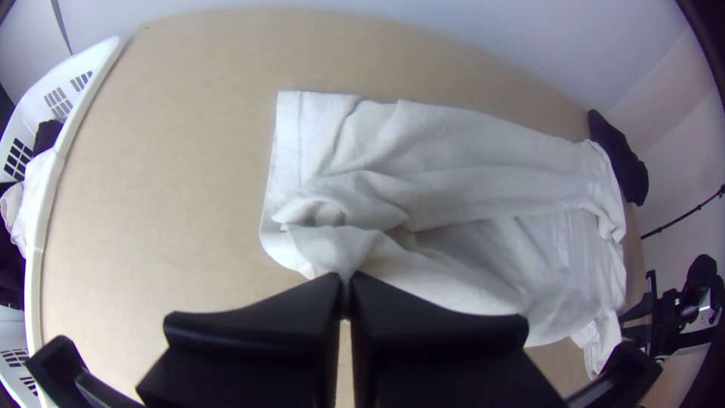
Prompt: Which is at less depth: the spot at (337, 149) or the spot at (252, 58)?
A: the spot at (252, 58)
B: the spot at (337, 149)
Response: B

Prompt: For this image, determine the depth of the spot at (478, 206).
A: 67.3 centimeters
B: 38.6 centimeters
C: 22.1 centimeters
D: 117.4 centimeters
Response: C

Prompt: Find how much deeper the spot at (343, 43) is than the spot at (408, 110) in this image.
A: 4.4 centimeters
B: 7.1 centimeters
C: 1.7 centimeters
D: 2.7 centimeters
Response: B

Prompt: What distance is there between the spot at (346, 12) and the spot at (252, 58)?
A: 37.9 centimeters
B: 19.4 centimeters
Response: B

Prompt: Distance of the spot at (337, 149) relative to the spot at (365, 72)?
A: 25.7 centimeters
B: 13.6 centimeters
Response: B

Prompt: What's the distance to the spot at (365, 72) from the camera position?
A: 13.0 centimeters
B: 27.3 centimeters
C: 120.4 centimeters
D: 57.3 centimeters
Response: B

